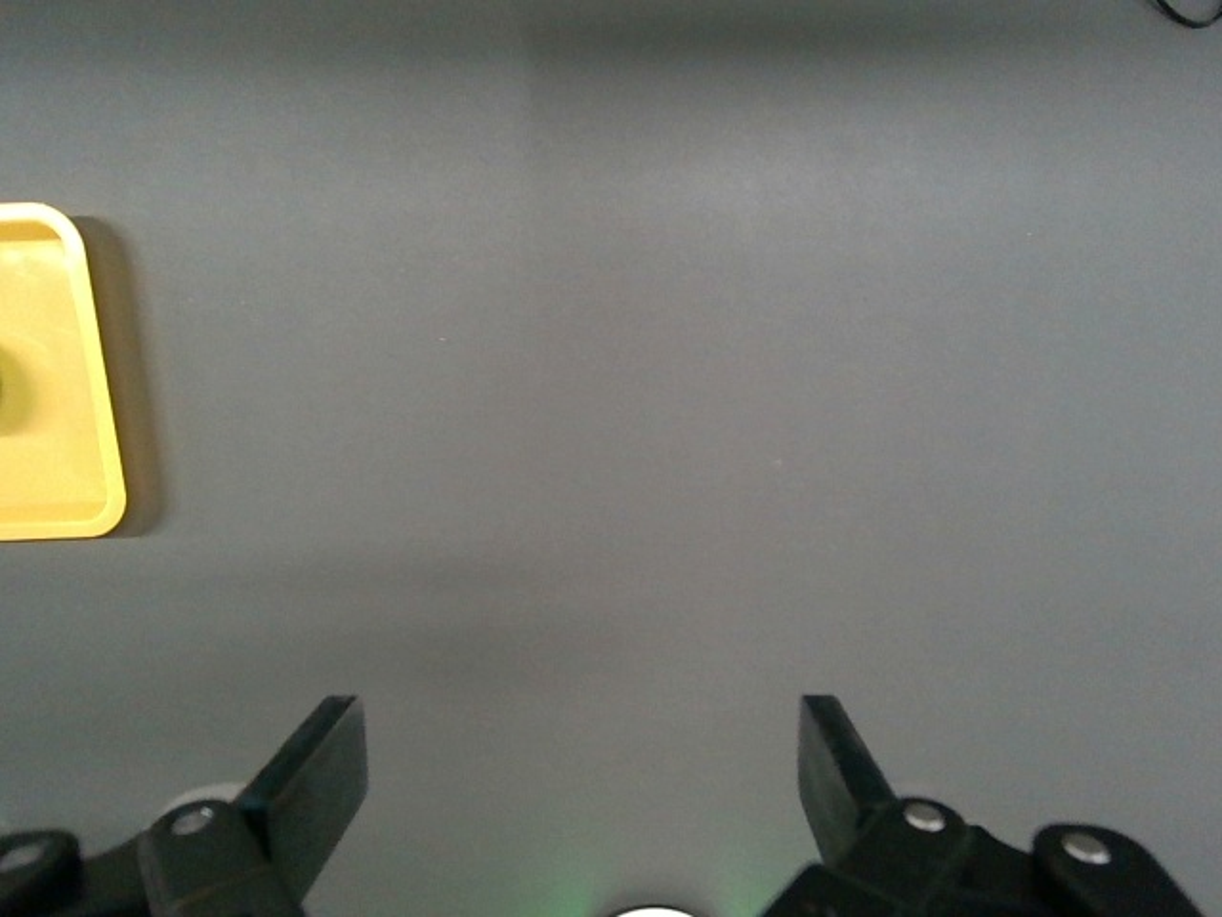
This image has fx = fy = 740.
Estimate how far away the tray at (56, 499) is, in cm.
59.9
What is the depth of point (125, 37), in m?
0.567
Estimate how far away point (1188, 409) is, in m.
0.599
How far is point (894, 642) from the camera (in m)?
0.643
